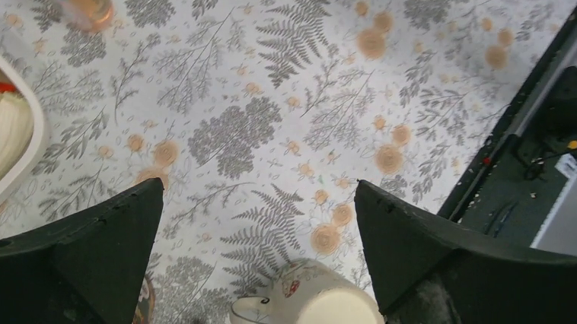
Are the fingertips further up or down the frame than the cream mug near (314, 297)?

Up

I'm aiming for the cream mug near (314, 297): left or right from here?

Right

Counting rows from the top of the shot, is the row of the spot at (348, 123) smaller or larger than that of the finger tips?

Smaller

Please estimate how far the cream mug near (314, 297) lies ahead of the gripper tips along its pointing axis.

About 0.009 meters

